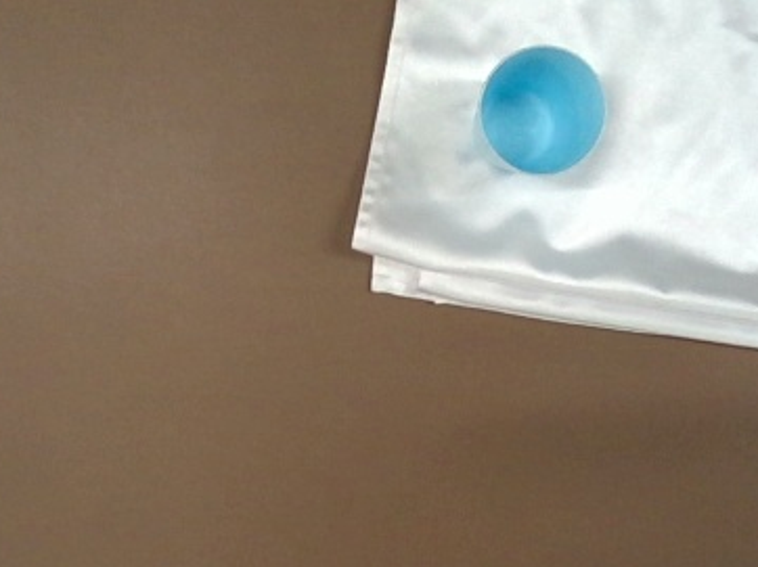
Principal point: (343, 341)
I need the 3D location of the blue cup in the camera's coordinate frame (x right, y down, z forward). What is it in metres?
[0.119, -0.137, 0.479]
